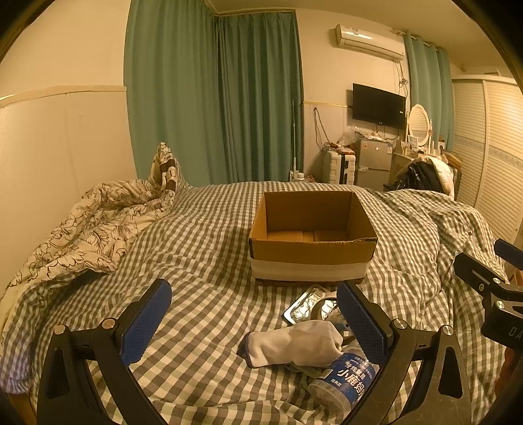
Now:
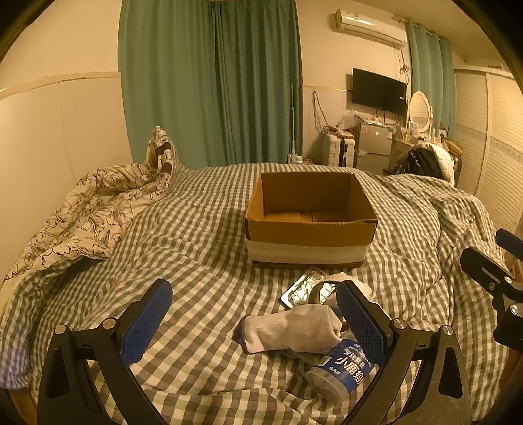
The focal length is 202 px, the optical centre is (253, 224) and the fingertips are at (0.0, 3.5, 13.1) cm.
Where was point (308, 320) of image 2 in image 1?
[310, 336]
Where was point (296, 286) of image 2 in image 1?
[298, 303]
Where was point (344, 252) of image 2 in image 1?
[345, 270]
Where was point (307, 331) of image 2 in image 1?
[309, 346]
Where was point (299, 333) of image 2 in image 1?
[302, 348]
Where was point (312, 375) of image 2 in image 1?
[314, 387]
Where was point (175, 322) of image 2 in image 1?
[182, 338]
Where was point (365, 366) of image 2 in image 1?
[366, 378]
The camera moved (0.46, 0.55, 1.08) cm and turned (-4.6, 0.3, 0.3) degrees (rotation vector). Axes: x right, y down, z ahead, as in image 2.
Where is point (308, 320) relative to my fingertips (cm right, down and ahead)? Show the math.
Match in image 1: (310, 336)
Lens distortion: too large to triangulate
Estimated depth ≈ 21.1 cm
Right of the camera ≈ 6.4 cm
Down from the camera ≈ 11.3 cm
From the fingertips = (right, down, depth) - fingertips = (6.4, 11.3, 21.1) - (0.0, 3.5, 13.1) = (6.4, 7.8, 8.0) cm
Is that point where the fingertips would close? no
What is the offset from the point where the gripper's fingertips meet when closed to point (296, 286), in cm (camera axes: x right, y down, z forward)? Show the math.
Match in image 1: (298, 303)
Lens distortion: small
Without the rotation = (298, 303) rotated by (4.6, -0.3, -0.3) degrees = (296, 285)
Shift in y = 285 - 286 = -1 px, too small to triangulate
Estimated depth ≈ 31.8 cm
Right of the camera ≈ 7.1 cm
Down from the camera ≈ 10.4 cm
From the fingertips = (right, down, depth) - fingertips = (7.1, 10.4, 31.8) - (0.0, 3.5, 13.1) = (7.1, 6.9, 18.7) cm
Is that point where the fingertips would close? no
